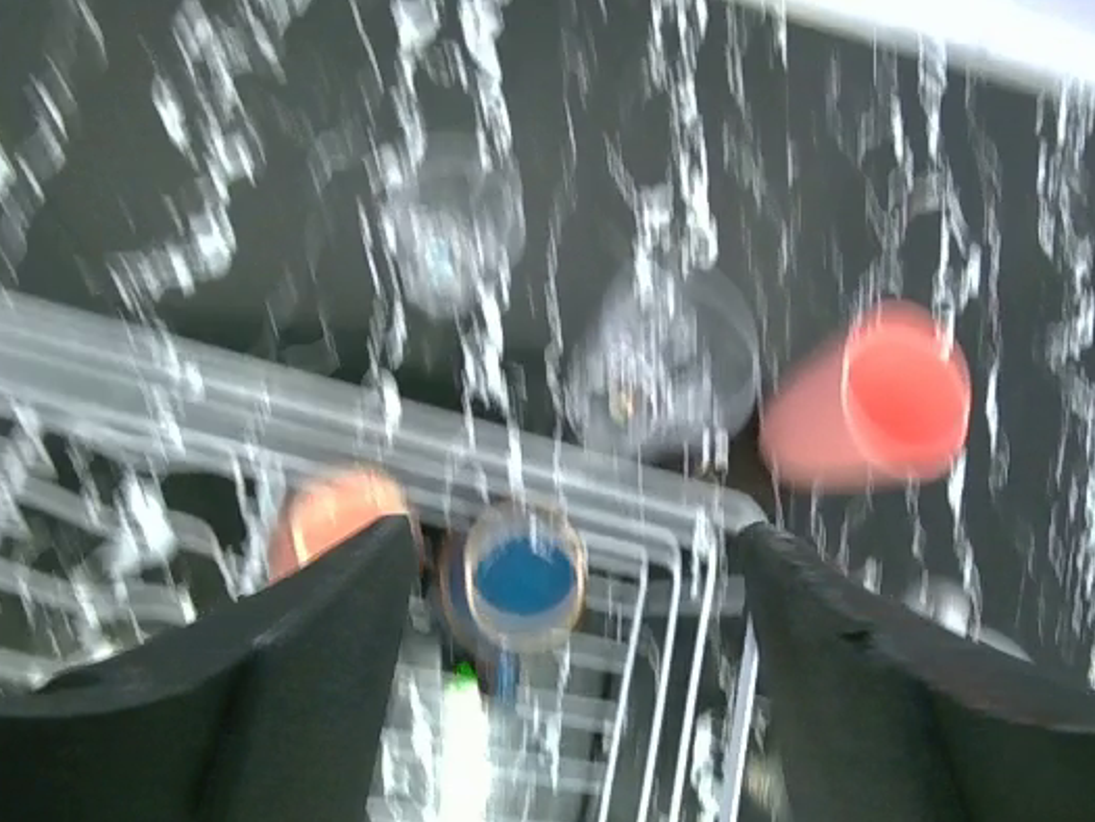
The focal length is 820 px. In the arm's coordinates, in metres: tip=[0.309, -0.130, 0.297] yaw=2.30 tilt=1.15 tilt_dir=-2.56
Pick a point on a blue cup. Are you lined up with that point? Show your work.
Blue cup: pixel (522, 574)
Where the gripper would land, going straight down: (404, 608)
Gap right in the image ≈ 0.036 m
Gap up in the image ≈ 0.011 m
Image right, in the arm's axes = (cos(yaw), sin(yaw)) = (cos(2.30), sin(2.30)) = (-0.666, 0.746)
Image up, in the arm's axes = (-sin(yaw), cos(yaw)) = (-0.746, -0.666)
Move = gap right × image right + gap up × image up = 0.036 × (-0.666, 0.746) + 0.011 × (-0.746, -0.666) = (-0.032, 0.020) m
Target = tip + move = (0.309, -0.130) + (-0.032, 0.020) = (0.277, -0.110) m
Distance to move = √((-0.032)² + 0.020²) = 0.038 m
Lined up (within 0.02 m)? 0.038 ≥ 0.02, so no
